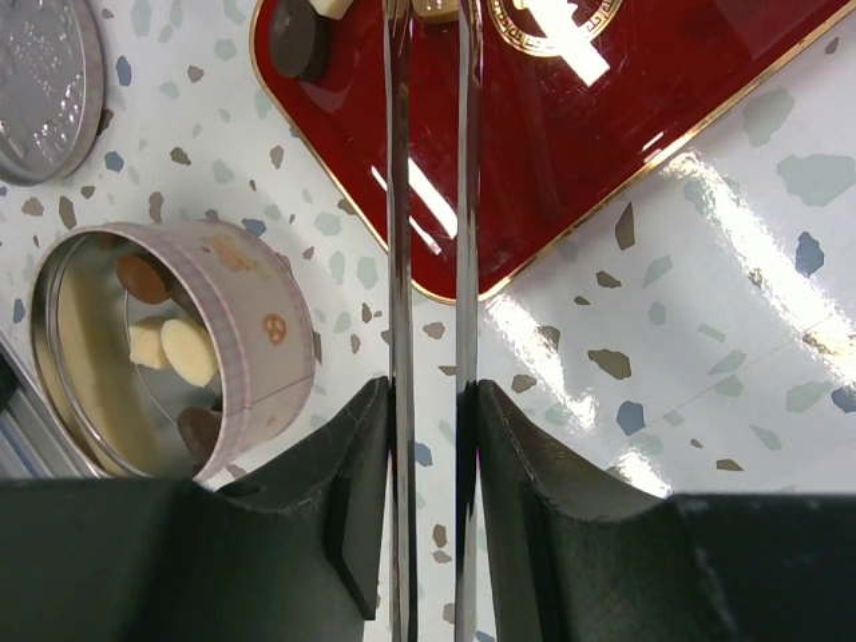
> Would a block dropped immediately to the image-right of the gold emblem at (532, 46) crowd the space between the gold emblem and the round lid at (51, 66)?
no
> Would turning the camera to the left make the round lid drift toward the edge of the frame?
no
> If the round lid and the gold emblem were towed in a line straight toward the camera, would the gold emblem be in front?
yes
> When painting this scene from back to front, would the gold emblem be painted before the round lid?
no
